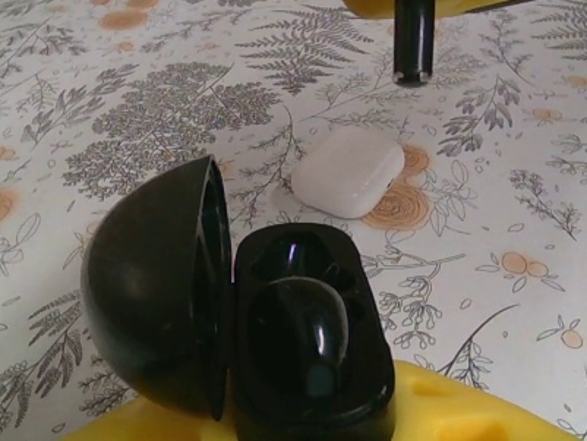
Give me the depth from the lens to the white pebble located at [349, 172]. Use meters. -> 0.273 m
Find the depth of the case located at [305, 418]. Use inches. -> 2.5 in
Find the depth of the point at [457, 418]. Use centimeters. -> 7.3 cm
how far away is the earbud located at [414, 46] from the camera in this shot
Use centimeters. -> 8.6 cm
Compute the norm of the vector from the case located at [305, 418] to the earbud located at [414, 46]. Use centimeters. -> 5.6 cm
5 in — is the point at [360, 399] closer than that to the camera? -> Yes
